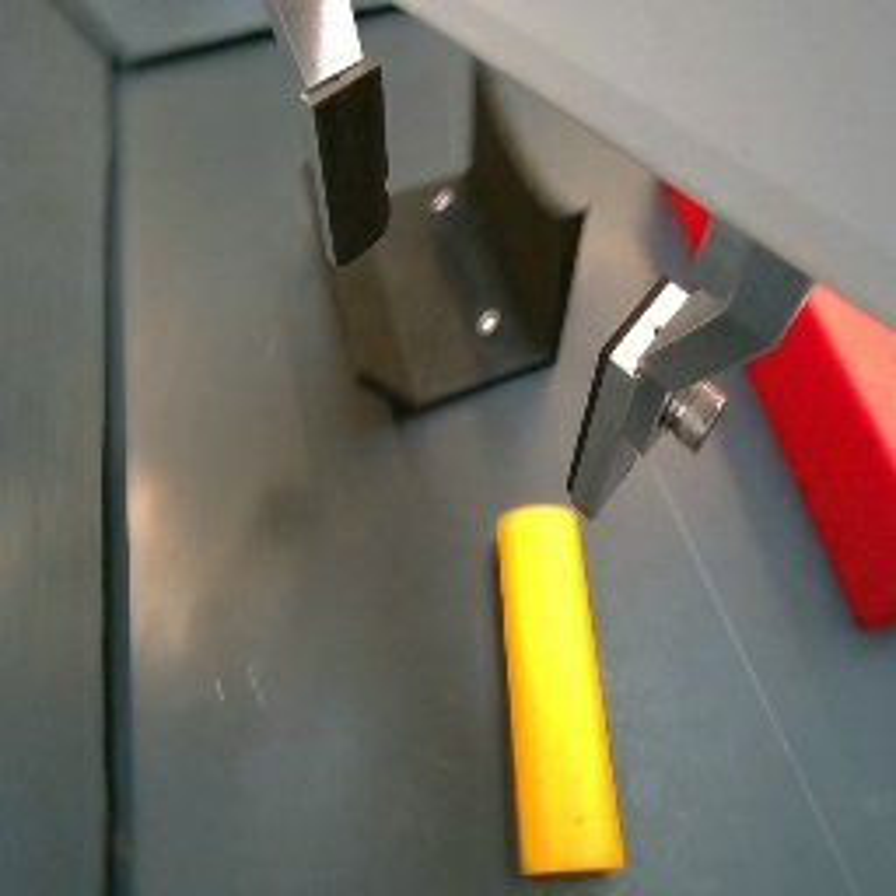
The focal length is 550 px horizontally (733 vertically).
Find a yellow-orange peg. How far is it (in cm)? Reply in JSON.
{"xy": [568, 813], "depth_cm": 18.0}
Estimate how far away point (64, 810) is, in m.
0.187
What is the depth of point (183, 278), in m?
0.315
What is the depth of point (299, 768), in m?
0.208
